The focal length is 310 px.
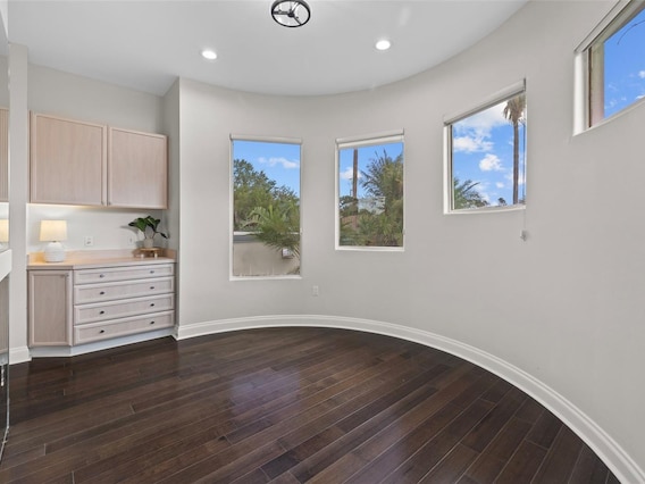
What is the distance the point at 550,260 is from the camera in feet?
6.73

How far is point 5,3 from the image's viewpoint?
213cm

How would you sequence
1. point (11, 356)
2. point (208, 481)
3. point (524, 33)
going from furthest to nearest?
point (11, 356), point (524, 33), point (208, 481)

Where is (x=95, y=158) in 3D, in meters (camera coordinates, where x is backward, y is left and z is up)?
(-3.32, 2.30, 0.85)

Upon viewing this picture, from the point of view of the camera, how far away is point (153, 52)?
3017 millimetres

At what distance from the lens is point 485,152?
8.90 feet

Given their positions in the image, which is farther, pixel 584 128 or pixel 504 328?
pixel 504 328

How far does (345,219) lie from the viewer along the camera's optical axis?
3.87 metres

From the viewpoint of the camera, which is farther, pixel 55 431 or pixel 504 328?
pixel 504 328

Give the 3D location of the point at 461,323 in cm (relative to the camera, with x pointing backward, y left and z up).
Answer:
(-287, -130, -76)

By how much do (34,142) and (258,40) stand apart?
2.27 m

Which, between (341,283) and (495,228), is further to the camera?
(341,283)

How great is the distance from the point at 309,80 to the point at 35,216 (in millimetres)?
3139

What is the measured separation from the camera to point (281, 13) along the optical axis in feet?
7.52

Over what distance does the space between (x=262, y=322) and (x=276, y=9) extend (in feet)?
10.2

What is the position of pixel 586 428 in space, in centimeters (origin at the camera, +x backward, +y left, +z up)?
(-173, -151, -107)

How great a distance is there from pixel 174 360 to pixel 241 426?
131 cm

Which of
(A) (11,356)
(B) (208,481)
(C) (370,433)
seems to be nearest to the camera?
(B) (208,481)

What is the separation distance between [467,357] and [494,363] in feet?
0.93

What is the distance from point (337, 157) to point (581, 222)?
8.66 feet

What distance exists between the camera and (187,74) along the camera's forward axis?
3.41m

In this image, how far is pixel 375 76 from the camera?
11.0ft

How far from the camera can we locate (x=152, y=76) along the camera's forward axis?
3.47 m
